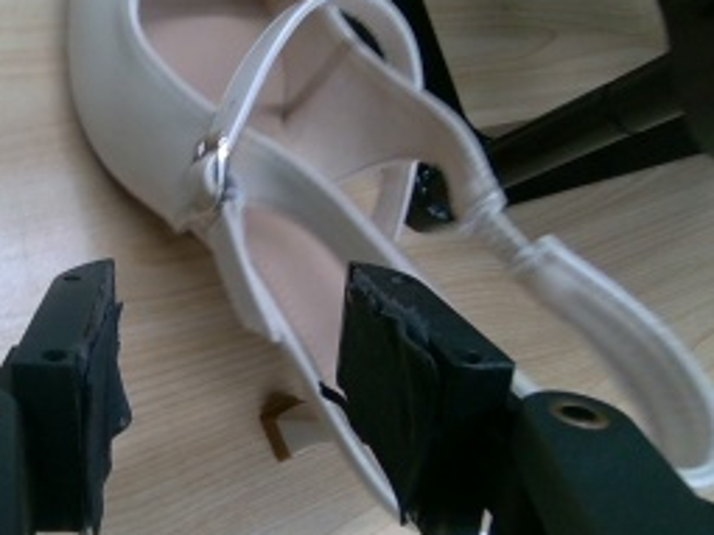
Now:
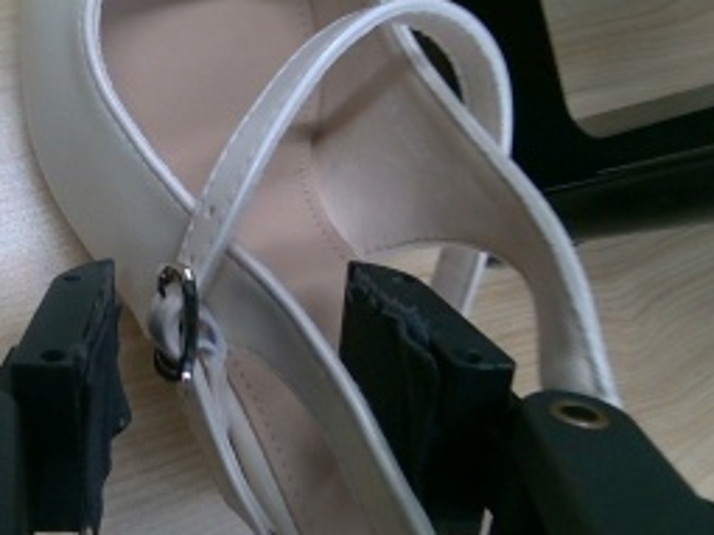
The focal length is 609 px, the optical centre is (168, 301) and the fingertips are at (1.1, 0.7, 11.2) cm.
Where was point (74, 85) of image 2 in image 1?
[117, 49]
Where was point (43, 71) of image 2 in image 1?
[89, 47]
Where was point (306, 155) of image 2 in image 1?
[278, 127]
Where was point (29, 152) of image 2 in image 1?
[73, 118]
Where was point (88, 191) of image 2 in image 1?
[124, 136]
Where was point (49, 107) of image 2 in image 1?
[93, 77]
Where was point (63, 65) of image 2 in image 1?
[108, 37]
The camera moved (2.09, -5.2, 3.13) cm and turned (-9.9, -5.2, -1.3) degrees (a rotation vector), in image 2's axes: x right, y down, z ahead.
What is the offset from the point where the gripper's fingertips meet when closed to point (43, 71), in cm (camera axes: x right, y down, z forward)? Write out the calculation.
In image 1: (89, 47)
Lens distortion: small
Without the rotation = (89, 47) rotated by (9.9, 5.2, 1.3) degrees = (148, -86)
Shift in y = -86 - 71 = -157 px
Pixels from centre = -86 - 301 = -387 px
Depth = (focal length · move down - pixels from centre · move ahead) / shift = (609 · (-5.2) - (-387) · 3.13) / (-157) = (-3166.8 - (-1211.31)) / (-157) = -1955.49 / (-157) = 12.5 cm
Right of the camera = (x - centre x) · depth / focal length = (43 - 168) · 12.5 / 609 = -2.6 cm
Down from the camera = (y - centre y) · depth / focal length = (71 - 301) · 12.5 / 609 = -4.7 cm
From the fingertips = (right, down, depth) - fingertips = (-2.6, -4.7, 12.5) - (1.1, 0.7, 11.2) = (-3.7, -5.4, 1.3) cm
Is that point where the fingertips would close? no
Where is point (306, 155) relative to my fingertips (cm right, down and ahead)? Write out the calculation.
In image 1: (278, 127)
Lens distortion: small
Without the rotation = (278, 127) rotated by (9.9, 5.2, 1.3) degrees = (352, 4)
Shift in y = 4 - 155 = -151 px
Pixels from centre = 4 - 301 = -297 px
Depth = (focal length · move down - pixels from centre · move ahead) / shift = (609 · (-5.2) - (-297) · 3.13) / (-151) = (-3166.8 - (-929.61)) / (-151) = -2237.19 / (-151) = 14.8 cm
Right of the camera = (x - centre x) · depth / focal length = (306 - 168) · 14.8 / 609 = 3.4 cm
Down from the camera = (y - centre y) · depth / focal length = (155 - 301) · 14.8 / 609 = -3.5 cm
From the fingertips = (right, down, depth) - fingertips = (3.4, -3.5, 14.8) - (1.1, 0.7, 11.2) = (2.3, -4.2, 3.6) cm
Is that point where the fingertips would close? no
